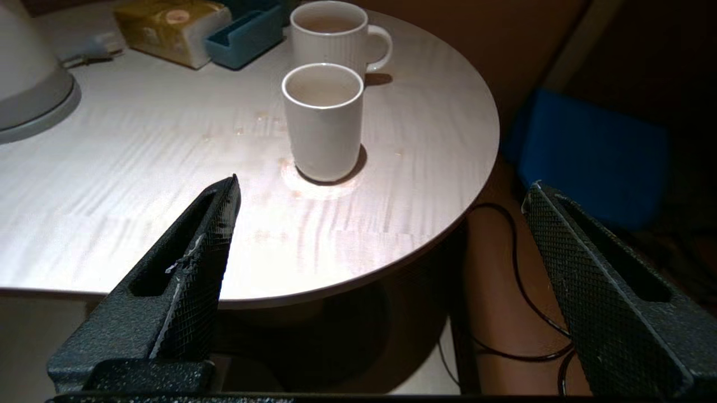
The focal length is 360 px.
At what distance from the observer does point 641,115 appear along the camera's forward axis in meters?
0.777

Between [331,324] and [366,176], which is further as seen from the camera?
[331,324]

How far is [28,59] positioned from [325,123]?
0.360 m

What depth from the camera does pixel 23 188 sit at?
14.75 inches

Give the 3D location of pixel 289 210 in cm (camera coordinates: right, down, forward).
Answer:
(-7.1, 0.8, 36.3)

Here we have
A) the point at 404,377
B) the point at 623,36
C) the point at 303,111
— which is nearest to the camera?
the point at 303,111

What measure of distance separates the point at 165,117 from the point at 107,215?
0.157 m

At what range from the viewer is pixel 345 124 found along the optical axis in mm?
320

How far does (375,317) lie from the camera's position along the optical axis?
95.2 centimetres

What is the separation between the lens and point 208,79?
51.2 centimetres

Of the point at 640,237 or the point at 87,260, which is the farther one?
the point at 640,237

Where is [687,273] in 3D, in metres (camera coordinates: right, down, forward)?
(0.637, 0.139, 0.689)

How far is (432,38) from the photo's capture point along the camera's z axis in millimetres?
601

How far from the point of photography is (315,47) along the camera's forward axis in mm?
415

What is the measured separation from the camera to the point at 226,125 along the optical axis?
1.467 ft

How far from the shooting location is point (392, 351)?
0.892 metres

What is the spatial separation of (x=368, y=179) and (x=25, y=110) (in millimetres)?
400

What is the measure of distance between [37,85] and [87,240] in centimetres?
21.8

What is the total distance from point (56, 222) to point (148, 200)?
3.33 inches

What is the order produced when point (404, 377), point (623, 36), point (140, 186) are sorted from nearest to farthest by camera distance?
point (140, 186), point (623, 36), point (404, 377)

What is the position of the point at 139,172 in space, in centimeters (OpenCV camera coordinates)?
(-24.2, -3.2, 39.3)

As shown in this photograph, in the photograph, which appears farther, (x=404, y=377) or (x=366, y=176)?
(x=404, y=377)

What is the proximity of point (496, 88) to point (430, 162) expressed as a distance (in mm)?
557
